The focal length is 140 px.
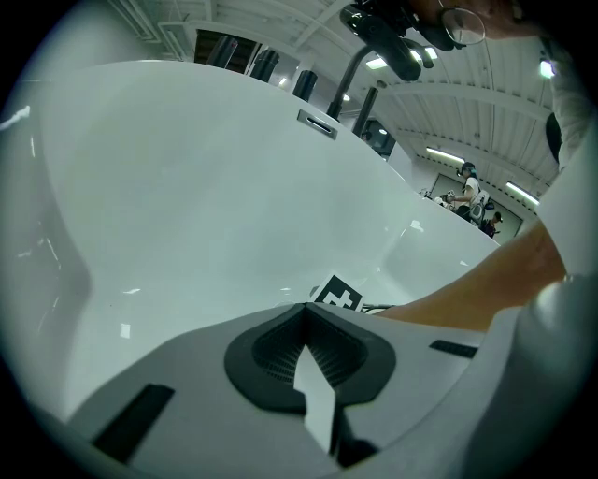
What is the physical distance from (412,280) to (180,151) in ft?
3.10

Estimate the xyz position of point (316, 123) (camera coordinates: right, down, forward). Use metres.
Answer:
(0.036, -0.245, 0.260)

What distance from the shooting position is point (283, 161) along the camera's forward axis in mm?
269

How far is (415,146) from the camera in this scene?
3655 millimetres

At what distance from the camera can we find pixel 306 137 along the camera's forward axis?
266 mm

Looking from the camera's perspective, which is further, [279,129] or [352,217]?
[352,217]

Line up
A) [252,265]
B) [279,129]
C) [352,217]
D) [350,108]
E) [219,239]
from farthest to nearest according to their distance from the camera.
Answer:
[350,108] → [352,217] → [252,265] → [219,239] → [279,129]

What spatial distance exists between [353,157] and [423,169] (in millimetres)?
6625

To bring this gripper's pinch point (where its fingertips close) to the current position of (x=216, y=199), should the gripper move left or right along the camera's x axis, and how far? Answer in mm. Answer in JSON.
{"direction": "left", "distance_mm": 166}

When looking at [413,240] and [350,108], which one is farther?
[350,108]

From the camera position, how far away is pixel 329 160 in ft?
1.03

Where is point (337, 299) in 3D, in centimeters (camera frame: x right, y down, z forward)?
(5.0, 8.4, 17.2)

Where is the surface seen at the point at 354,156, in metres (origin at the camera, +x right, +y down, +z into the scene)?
(0.151, -0.218, 0.345)

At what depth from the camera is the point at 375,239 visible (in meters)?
0.57

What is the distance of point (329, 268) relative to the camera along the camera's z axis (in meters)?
0.50

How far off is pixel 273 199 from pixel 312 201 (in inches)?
4.01

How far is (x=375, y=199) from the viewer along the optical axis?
0.46 metres

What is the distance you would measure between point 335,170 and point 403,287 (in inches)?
26.35

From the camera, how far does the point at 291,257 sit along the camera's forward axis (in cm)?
39.2

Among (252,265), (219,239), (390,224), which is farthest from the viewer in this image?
(390,224)

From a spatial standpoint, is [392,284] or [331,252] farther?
[392,284]

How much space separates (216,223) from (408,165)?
7.11 metres

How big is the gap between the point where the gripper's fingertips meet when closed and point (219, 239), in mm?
248

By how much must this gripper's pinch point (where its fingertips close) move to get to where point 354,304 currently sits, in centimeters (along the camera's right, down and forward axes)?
(6.5, 3.8, 5.9)

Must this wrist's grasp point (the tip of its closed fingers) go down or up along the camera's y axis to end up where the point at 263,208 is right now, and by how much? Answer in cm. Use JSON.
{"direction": "up", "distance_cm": 11.3}

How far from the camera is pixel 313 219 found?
37.2cm

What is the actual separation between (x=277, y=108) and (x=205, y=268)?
0.37 metres
